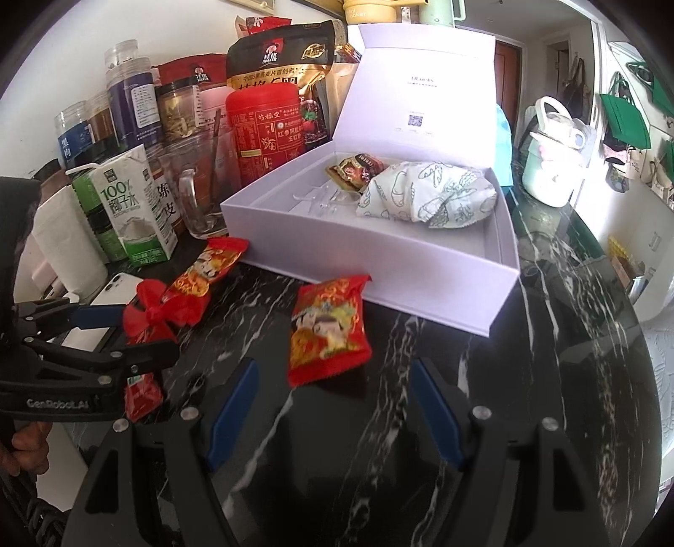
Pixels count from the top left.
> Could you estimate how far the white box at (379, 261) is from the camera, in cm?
16.0
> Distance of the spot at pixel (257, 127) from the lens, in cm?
26.0
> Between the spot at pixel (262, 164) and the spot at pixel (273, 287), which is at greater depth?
spot at pixel (262, 164)
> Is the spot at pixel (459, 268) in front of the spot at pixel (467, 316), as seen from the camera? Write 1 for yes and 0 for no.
1
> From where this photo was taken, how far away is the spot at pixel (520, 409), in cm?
11.7
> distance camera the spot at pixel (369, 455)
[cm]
11.3
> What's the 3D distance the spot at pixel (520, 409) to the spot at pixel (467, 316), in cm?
7.4
